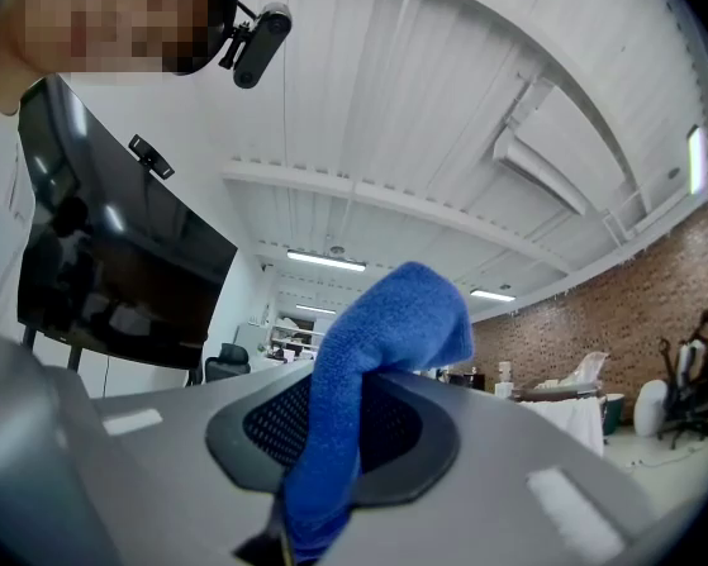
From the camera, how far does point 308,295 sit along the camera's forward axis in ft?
14.506

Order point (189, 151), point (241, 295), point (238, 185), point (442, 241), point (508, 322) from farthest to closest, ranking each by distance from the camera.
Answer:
point (508, 322)
point (241, 295)
point (442, 241)
point (238, 185)
point (189, 151)

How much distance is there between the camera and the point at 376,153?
1.532m

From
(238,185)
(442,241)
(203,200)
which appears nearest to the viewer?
(203,200)

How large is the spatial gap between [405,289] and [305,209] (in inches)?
97.70

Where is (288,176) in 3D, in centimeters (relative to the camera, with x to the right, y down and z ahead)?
(-65.3, -107.0, 169.0)

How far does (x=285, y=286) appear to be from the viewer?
433.1 centimetres

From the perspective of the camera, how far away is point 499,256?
2.703 m

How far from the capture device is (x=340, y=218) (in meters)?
2.417

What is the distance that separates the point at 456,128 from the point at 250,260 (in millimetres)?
3364

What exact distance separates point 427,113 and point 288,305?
14.426 ft

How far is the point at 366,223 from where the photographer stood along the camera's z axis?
2457 mm

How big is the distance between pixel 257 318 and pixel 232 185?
2496 millimetres

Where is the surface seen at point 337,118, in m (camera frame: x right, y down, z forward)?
(-0.112, -1.338, 1.245)

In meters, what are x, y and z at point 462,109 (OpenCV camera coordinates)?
(0.865, -1.297, 1.036)

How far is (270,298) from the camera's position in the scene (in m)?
3.923

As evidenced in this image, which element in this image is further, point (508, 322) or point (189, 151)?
point (508, 322)

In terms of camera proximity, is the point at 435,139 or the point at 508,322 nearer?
the point at 435,139

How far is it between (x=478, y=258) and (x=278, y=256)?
133.79 inches

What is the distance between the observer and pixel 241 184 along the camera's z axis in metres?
1.916

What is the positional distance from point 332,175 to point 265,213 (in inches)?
47.25

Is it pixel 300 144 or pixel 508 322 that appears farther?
pixel 508 322

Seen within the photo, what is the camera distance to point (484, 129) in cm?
113.9
